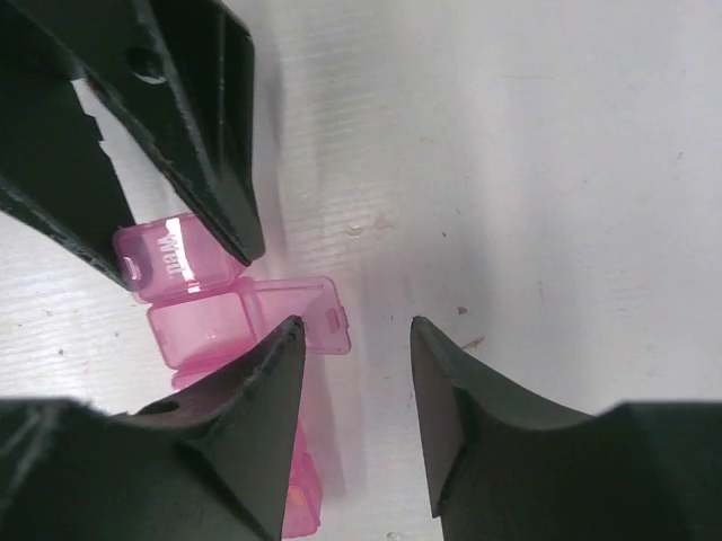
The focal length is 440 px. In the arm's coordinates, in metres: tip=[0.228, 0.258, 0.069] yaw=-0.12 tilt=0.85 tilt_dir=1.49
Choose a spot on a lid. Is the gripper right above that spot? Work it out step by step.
Lid: pixel (172, 258)
Where the gripper would land: (364, 308)
Offset right in the image ≈ -0.065 m
Offset up in the image ≈ 0.022 m
Image right, in the arm's axes = (cos(yaw), sin(yaw)) = (cos(-0.12), sin(-0.12)) = (0.993, -0.120)
Image up, in the arm's axes = (-sin(yaw), cos(yaw)) = (0.120, 0.993)
Move = offset right × image right + offset up × image up = -0.065 × (0.993, -0.120) + 0.022 × (0.120, 0.993) = (-0.062, 0.030) m
Target = tip + move = (0.228, 0.258) + (-0.062, 0.030) = (0.166, 0.288) m
Length of the move = √((-0.062)² + 0.030²) = 0.069 m
Lined up (within 0.02 m)? 0.069 ≥ 0.02, so no
